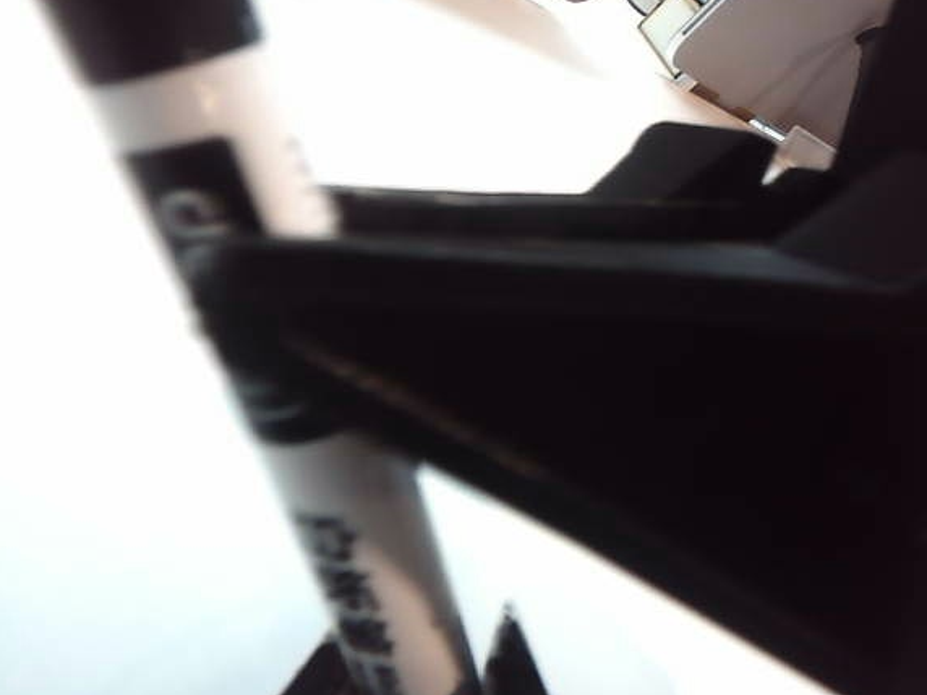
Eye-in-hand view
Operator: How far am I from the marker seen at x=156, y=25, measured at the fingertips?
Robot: 7.6 cm
